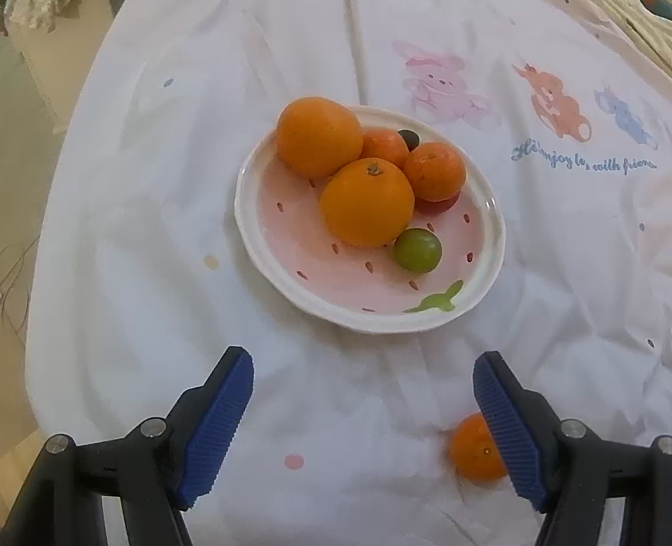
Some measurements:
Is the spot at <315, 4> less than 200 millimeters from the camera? Nope
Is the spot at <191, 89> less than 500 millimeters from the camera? Yep
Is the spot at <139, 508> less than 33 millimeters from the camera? Nope
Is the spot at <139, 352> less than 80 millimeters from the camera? Nope
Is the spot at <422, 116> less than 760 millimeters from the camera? Yep
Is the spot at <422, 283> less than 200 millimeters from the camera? Nope
